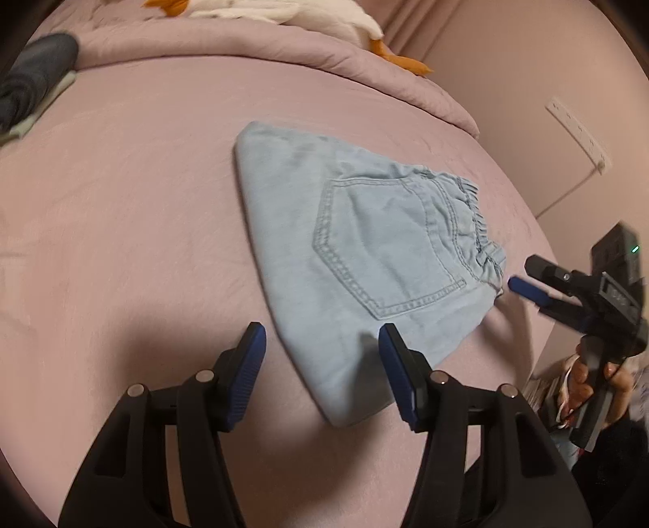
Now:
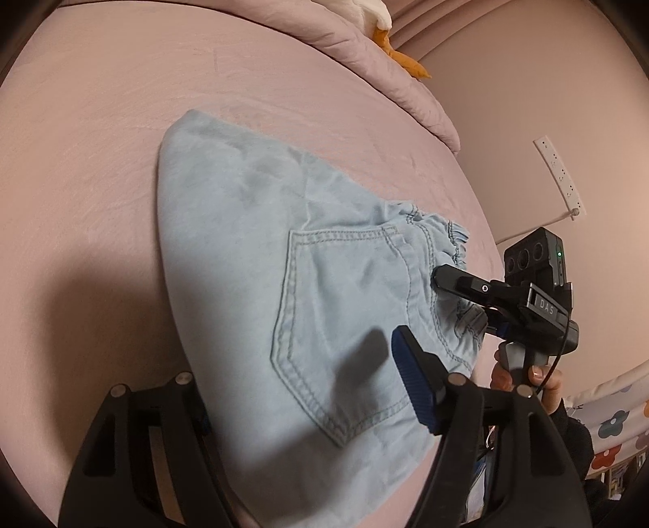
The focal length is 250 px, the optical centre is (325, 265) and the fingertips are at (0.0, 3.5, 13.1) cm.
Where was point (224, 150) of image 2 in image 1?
[278, 142]
